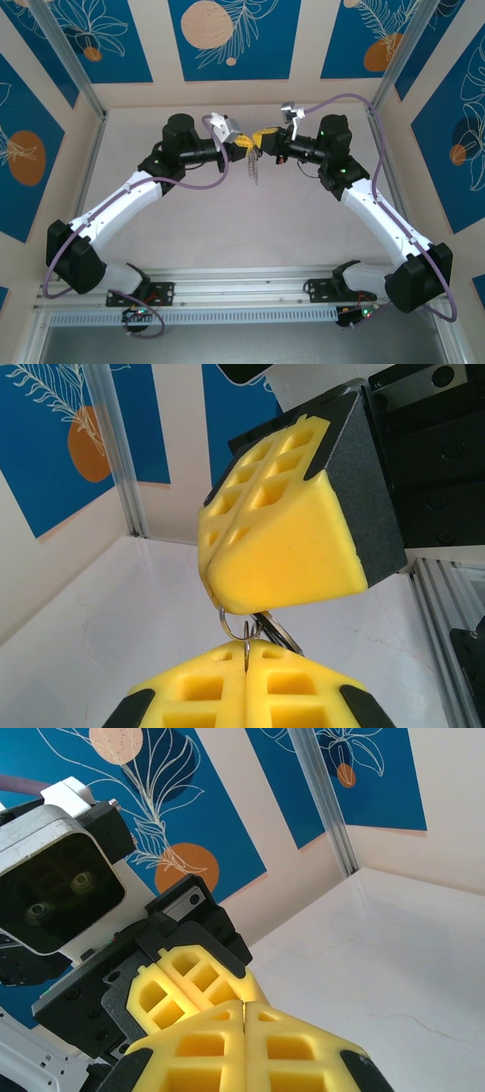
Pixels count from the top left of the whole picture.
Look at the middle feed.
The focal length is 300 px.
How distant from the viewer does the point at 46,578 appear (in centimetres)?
59.0

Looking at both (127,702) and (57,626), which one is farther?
(57,626)

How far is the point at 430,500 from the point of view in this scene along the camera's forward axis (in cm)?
10.6

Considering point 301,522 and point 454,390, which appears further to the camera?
point 454,390

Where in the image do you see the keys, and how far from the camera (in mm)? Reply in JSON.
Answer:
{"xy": [247, 644], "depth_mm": 85}

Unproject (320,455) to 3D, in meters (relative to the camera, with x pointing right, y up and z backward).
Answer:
(0.020, 0.023, -0.077)

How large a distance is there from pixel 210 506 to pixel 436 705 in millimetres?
480

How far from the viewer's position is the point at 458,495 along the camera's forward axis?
100 millimetres

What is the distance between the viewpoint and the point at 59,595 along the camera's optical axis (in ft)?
2.002

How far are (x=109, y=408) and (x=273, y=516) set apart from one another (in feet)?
2.418

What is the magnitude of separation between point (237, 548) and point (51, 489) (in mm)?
635

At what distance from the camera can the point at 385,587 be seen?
0.608m

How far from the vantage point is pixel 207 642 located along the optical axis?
50.9cm

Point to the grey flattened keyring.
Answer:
(282, 636)

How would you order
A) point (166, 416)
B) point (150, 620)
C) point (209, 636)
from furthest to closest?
point (166, 416)
point (150, 620)
point (209, 636)

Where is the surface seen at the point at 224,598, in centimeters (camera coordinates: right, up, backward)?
(-0.5, -1.4, -7.7)

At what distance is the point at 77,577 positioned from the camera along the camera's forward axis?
662mm

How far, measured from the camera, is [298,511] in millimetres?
71

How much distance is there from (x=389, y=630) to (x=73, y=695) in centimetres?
51.9
